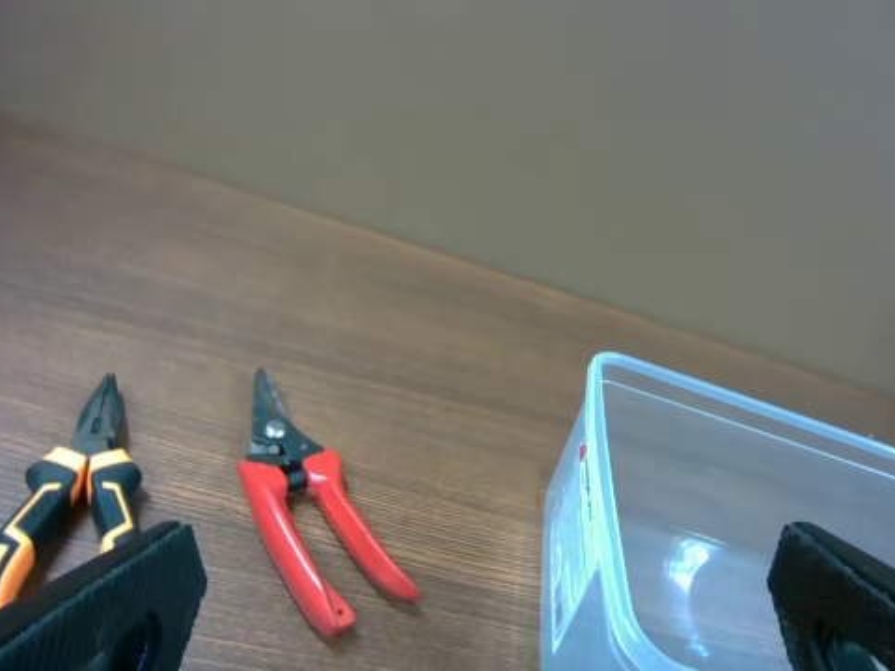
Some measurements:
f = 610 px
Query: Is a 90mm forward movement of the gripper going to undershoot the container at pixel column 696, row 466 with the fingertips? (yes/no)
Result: Yes
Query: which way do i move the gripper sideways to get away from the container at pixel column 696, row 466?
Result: left
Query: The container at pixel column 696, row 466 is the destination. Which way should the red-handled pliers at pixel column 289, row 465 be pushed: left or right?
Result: right
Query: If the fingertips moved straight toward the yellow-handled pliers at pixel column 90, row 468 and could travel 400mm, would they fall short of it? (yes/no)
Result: No
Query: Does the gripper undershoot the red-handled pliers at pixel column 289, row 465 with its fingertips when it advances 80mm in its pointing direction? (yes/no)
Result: Yes
